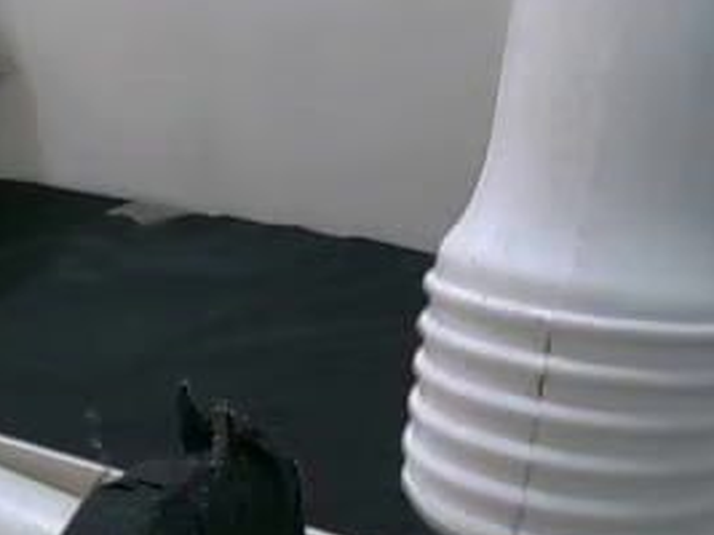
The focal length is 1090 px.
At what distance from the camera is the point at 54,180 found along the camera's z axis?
34.81 inches

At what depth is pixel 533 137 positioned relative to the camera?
0.147 meters

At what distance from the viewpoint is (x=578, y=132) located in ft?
0.467

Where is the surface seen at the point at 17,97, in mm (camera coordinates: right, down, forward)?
(-242, -122, 879)

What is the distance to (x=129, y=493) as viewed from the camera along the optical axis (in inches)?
3.38

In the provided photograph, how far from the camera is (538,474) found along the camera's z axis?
14.1cm

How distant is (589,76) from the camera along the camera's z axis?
141mm

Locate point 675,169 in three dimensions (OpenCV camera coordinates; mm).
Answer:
(41, -13, 139)

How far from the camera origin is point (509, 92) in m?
0.153

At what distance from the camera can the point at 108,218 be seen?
2.642ft

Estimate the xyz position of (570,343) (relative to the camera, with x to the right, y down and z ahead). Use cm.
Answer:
(2.7, 1.0, 13.6)

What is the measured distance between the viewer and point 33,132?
882mm
